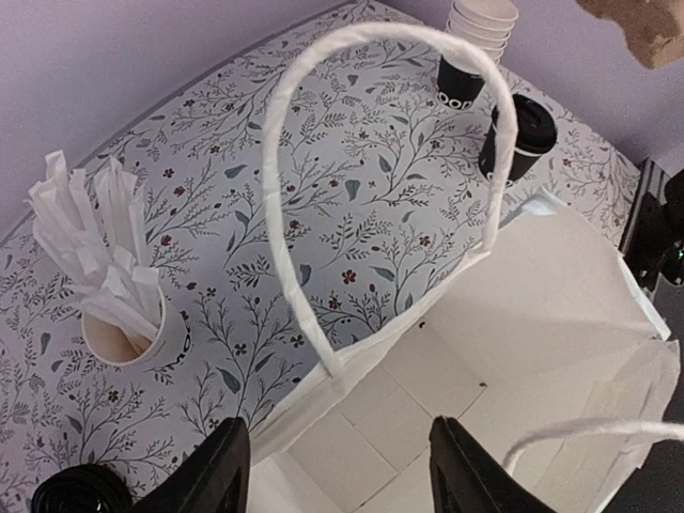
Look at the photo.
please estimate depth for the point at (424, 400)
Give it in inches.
14.1 in
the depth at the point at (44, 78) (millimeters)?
350 mm
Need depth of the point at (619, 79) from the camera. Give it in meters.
0.492 m
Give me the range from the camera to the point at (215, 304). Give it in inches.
15.5 in
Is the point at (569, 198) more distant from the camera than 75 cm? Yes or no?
no
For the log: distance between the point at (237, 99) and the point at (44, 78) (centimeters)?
30.7 cm
